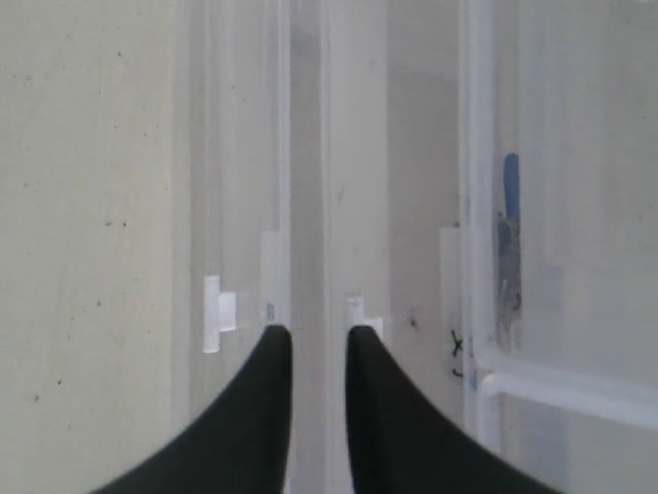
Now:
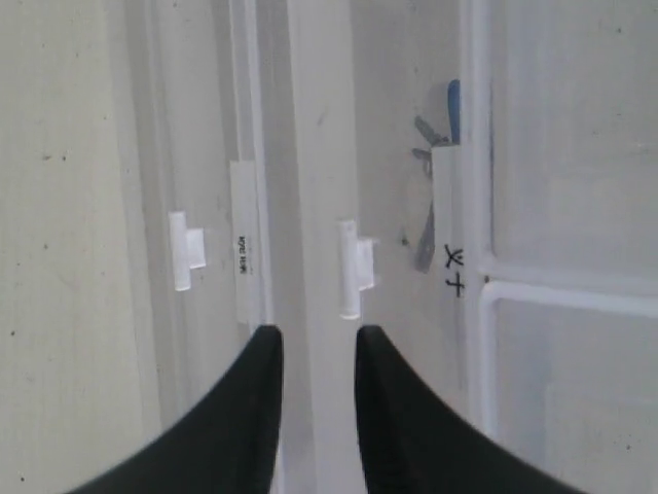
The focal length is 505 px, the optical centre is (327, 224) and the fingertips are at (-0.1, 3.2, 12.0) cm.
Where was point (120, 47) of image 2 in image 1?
[183, 126]
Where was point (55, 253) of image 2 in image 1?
[106, 310]
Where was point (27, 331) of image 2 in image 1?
[72, 382]
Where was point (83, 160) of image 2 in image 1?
[142, 226]
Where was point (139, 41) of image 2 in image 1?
[200, 120]
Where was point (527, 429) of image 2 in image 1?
out of view
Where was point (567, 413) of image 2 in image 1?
out of view
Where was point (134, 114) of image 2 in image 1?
[191, 185]
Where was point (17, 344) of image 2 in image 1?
[62, 393]
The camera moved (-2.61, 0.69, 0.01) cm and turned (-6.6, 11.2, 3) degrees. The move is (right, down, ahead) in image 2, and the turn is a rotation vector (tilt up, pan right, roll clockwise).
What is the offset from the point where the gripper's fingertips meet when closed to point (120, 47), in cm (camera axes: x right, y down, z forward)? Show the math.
In image 1: (183, 126)
Lens distortion: small
Without the rotation = (183, 126) rotated by (6.6, -11.2, -3) degrees = (54, 64)
Parallax in x = 54 - 120 = -66 px
Pixels from centre = 54 - 327 = -273 px
Depth = (focal length * move right - pixels from centre * move ahead) / parallax = (505 * (-2.61) - (-273) * 0.01) / (-66) = (-1318.05 - (-2.73)) / (-66) = -1315.32 / (-66) = 19.9 cm
Right of the camera = (x - centre x) * depth / focal length = (120 - 327) * 19.9 / 505 = -8.2 cm
Down from the camera = (y - centre y) * depth / focal length = (47 - 224) * 19.9 / 505 = -7.0 cm
Offset = (right, down, depth) - fingertips = (-8.2, -7.0, 19.9) - (-0.1, 3.2, 12.0) = (-8.1, -10.2, 7.9) cm
Between the fingers? no
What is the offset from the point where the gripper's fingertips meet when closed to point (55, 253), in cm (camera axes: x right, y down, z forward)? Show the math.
In image 1: (106, 310)
Lens distortion: small
Without the rotation = (106, 310) rotated by (6.6, -11.2, -3) degrees = (-16, 272)
Parallax in x = -16 - 55 = -71 px
Pixels from centre = -16 - 327 = -343 px
Depth = (focal length * move right - pixels from centre * move ahead) / parallax = (505 * (-2.61) - (-343) * 0.01) / (-71) = (-1318.05 - (-3.43)) / (-71) = -1314.62 / (-71) = 18.5 cm
Right of the camera = (x - centre x) * depth / focal length = (55 - 327) * 18.5 / 505 = -10.0 cm
Down from the camera = (y - centre y) * depth / focal length = (253 - 224) * 18.5 / 505 = 1.1 cm
Offset = (right, down, depth) - fingertips = (-10.0, 1.1, 18.5) - (-0.1, 3.2, 12.0) = (-9.9, -2.1, 6.5) cm
Between the fingers? no
